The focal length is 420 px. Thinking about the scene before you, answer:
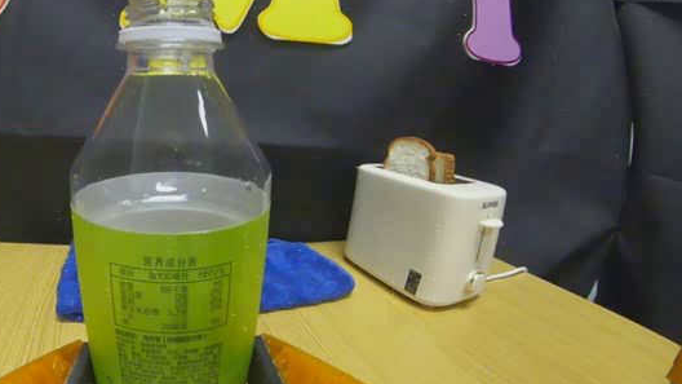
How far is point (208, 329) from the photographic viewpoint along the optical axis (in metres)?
0.101

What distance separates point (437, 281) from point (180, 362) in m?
0.385

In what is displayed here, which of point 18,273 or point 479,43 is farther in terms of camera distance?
point 479,43

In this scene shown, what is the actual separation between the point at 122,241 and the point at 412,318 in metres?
0.400

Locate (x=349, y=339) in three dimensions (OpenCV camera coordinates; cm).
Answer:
(1.8, 15.5, 37.3)

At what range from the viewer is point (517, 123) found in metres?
0.767

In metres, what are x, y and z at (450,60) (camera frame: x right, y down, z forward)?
(0.202, -0.237, 0.654)

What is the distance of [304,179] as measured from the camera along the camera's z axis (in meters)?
0.572

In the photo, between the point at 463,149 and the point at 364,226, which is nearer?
the point at 364,226

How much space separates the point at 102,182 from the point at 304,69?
1.606 feet

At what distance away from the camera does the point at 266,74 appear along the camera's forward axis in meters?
0.520

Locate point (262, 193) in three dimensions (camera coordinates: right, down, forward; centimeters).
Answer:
(-2.1, 0.0, 11.1)

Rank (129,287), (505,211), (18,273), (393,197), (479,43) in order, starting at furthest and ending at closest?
1. (505,211)
2. (479,43)
3. (393,197)
4. (18,273)
5. (129,287)

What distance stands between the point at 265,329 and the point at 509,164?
0.614 metres

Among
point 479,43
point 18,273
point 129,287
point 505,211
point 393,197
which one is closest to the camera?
point 129,287

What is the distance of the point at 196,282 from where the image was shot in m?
0.095

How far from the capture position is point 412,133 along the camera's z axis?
2.107 ft

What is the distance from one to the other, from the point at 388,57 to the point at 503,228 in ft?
1.443

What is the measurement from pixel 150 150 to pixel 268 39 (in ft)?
1.567

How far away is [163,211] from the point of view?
0.293 ft

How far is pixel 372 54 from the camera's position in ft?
1.913

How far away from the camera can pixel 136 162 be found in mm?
90

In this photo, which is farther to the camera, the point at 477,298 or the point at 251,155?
the point at 477,298
